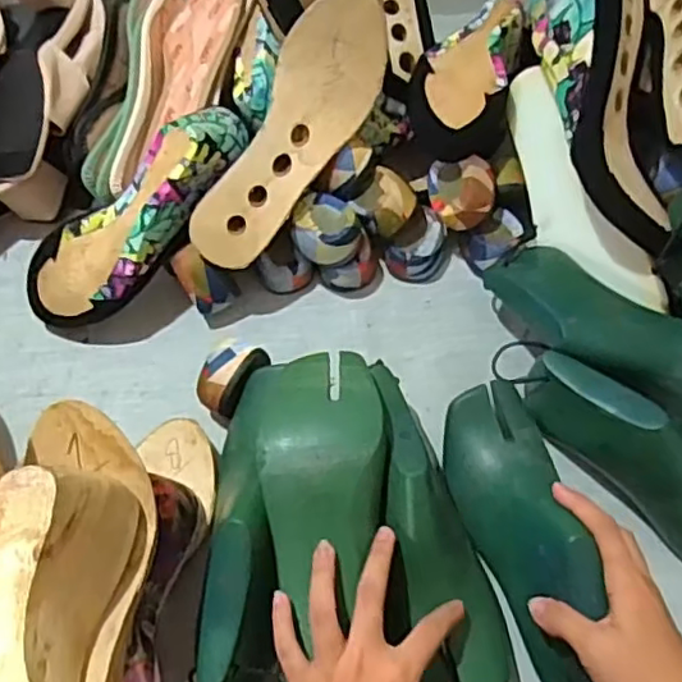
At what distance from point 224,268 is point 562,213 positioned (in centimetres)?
28.5

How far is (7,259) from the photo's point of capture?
0.701 meters

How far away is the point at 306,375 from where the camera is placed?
51.1 centimetres

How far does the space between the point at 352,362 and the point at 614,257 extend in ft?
0.785

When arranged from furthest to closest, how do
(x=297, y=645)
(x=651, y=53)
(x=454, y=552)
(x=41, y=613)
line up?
1. (x=651, y=53)
2. (x=454, y=552)
3. (x=297, y=645)
4. (x=41, y=613)

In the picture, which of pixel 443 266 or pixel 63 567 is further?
pixel 443 266

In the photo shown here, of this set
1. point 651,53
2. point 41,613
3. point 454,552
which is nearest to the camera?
point 41,613

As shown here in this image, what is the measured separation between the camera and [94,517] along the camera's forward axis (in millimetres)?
386

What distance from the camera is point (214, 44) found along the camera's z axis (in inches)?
26.14

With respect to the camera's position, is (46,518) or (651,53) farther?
(651,53)

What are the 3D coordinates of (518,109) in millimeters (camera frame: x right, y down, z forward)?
(152, -198, 638)

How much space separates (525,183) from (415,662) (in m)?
0.405

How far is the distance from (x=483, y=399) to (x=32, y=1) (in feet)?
1.869

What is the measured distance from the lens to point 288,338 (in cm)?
63.4

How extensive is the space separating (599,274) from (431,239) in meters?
0.141

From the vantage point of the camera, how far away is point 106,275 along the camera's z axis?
601 mm

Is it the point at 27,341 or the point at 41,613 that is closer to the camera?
the point at 41,613

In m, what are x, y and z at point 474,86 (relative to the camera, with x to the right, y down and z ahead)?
(0.110, -0.210, 0.615)

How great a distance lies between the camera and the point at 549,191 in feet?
2.059

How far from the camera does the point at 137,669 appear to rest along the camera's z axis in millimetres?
421

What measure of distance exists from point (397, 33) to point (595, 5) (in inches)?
8.33

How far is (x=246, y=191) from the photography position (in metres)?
0.594

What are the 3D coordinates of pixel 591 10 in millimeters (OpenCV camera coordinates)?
(186, -245, 558)
